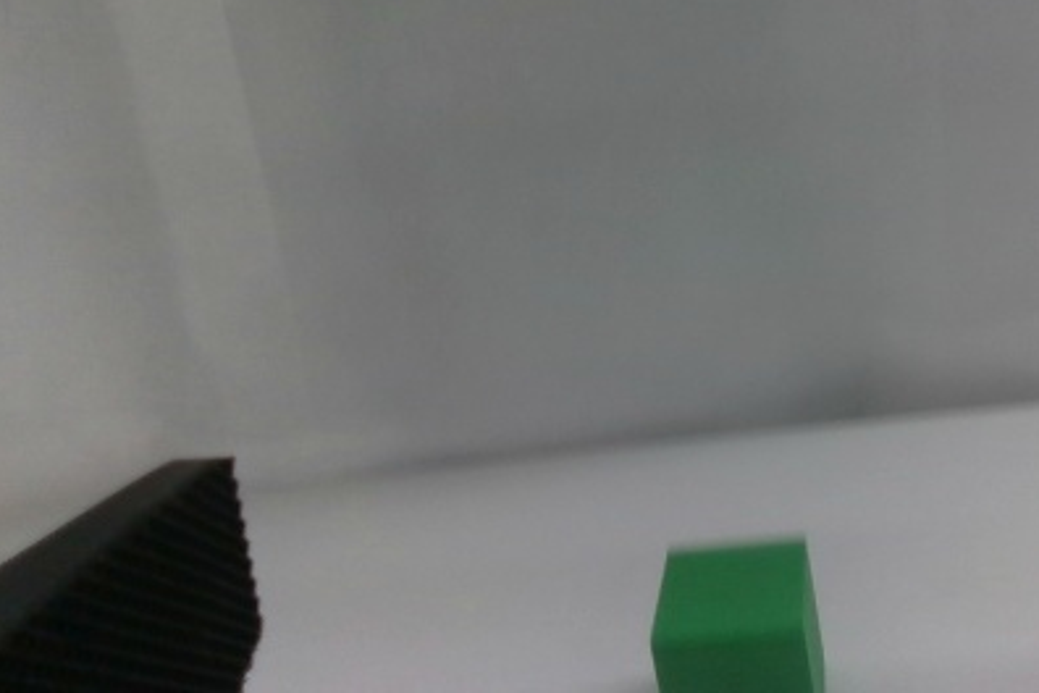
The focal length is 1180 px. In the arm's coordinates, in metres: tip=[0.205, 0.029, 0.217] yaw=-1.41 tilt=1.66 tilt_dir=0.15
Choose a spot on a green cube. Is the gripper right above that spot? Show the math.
Green cube: pixel (735, 628)
Where the gripper would land: below the picture
Offset right in the picture ~ -0.017 m
Offset up in the picture ~ 0.220 m
Picture right, in the arm's axes = (cos(yaw), sin(yaw)) = (cos(-1.41), sin(-1.41)) = (0.160, -0.987)
Picture up, in the arm's axes = (-sin(yaw), cos(yaw)) = (0.987, 0.160)
Move = offset right * picture right + offset up * picture up = -0.017 * (0.160, -0.987) + 0.220 * (0.987, 0.160) = (0.214, 0.052) m
Target = tip + move = (0.205, 0.029) + (0.214, 0.052) = (0.419, 0.081) m
Length of the move = sqrt(0.214**2 + 0.052**2) = 0.220 m
Lined up (within 0.02 m)? 0.220 >= 0.02, so no
